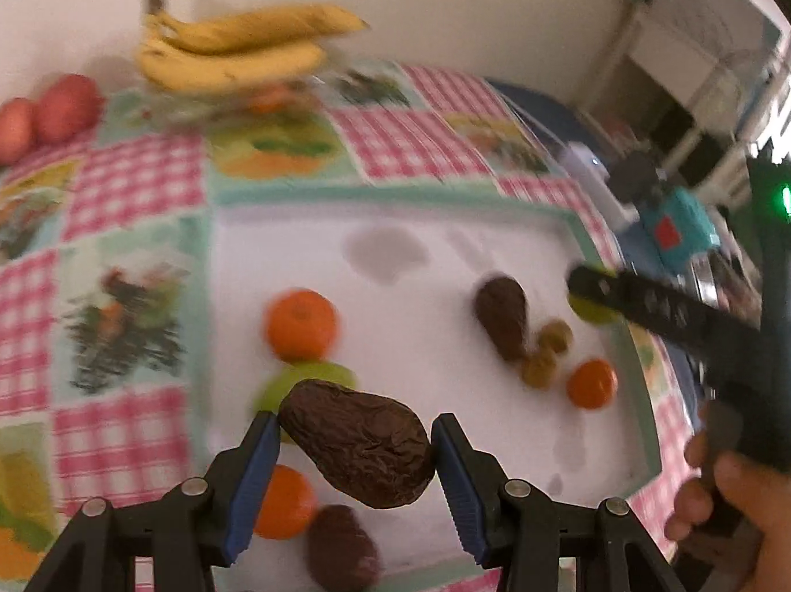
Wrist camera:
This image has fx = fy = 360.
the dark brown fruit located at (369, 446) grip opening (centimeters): 3.3
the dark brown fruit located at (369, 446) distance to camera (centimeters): 10.2
